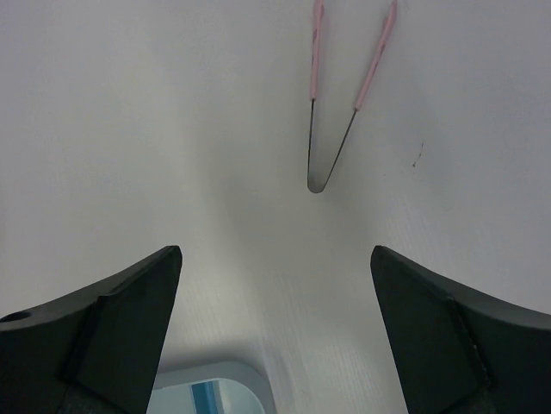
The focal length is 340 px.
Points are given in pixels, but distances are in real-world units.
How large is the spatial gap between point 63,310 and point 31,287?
1.099 ft

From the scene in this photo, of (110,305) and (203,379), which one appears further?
(203,379)

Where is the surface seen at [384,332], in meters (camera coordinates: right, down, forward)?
(0.095, 0.109, 0.301)

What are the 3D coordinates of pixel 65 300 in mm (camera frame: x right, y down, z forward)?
(-56, 23, 87)

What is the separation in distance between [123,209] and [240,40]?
0.199 metres

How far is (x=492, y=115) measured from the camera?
294 millimetres

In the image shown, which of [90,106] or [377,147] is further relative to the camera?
[90,106]

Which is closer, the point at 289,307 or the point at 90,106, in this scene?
the point at 289,307

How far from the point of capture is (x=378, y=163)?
0.305m

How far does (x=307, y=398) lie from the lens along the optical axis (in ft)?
1.009

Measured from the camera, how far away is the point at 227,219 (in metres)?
0.320

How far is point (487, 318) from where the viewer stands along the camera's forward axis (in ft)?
0.233

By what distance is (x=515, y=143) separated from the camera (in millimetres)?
292

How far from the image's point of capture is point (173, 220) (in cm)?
32.5

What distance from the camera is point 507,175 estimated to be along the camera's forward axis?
0.292 metres

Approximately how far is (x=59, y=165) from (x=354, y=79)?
0.303 metres

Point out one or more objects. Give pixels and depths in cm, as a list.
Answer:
- lunch box [212, 393]: 31.6 cm

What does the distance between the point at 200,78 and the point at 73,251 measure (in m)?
0.214
